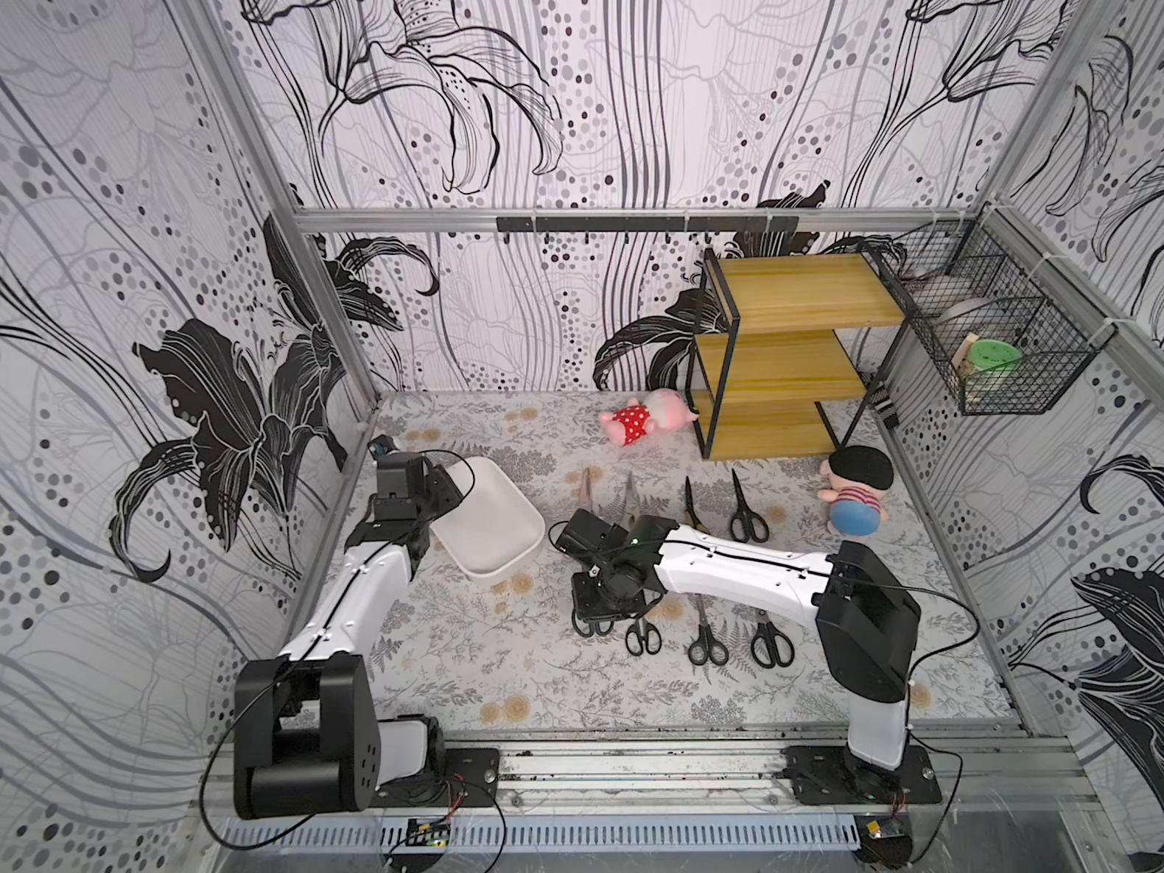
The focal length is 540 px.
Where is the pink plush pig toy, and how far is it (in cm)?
(664, 409), 111.8 cm
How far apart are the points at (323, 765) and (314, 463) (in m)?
0.755
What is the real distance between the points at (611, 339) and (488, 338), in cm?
26.8
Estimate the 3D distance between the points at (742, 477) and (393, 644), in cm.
71.0
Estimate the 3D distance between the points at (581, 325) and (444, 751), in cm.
80.3
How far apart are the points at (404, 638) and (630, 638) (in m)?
0.372
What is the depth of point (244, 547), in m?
0.849
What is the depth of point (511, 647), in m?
0.876
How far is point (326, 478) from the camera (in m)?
1.110
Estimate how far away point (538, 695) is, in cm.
82.7
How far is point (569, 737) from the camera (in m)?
0.806
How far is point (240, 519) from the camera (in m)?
0.838
